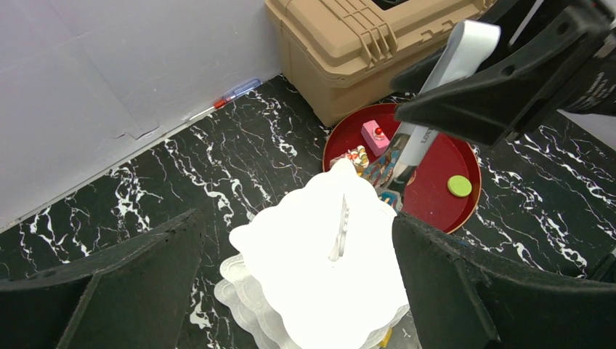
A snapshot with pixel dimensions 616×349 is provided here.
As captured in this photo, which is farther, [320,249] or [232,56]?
[232,56]

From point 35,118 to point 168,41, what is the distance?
246mm

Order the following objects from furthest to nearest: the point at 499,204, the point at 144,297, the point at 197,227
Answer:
the point at 499,204 → the point at 197,227 → the point at 144,297

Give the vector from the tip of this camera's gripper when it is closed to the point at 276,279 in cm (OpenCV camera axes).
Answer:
(-2.1, 7.3, 13.1)

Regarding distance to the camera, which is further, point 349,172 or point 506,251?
point 506,251

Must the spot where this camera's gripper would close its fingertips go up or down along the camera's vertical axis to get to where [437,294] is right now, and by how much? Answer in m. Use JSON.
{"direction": "down", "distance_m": 0.020}

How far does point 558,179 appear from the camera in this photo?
24.35 inches

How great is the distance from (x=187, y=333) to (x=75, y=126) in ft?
1.338

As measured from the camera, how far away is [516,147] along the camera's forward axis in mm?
653

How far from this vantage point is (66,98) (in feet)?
1.679

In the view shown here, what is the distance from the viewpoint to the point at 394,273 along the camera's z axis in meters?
0.284

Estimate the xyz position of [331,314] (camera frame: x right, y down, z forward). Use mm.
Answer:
(25, 118, 270)

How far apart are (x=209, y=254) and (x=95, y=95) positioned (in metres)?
0.339

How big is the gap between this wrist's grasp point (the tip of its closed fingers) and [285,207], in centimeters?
16.4

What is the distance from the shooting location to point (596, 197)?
602 mm

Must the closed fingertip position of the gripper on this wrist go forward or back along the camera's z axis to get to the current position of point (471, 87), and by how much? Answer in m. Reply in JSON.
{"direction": "forward", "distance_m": 0.065}

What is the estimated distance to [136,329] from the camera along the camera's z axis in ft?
0.293

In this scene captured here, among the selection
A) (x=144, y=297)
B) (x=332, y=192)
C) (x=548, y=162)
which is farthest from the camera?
(x=548, y=162)

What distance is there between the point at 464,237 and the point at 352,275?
37.3cm

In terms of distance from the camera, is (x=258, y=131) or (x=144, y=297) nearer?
(x=144, y=297)

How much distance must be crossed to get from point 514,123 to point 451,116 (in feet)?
0.141

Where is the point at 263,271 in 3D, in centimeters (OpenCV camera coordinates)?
(-3.5, 8.4, 28.2)

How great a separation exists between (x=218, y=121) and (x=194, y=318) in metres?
0.393

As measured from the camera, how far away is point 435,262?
0.101 meters

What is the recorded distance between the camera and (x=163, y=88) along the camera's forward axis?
2.008ft

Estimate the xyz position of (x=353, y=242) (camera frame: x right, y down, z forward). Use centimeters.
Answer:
(4.9, 6.2, 30.1)

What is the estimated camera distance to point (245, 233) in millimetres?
297
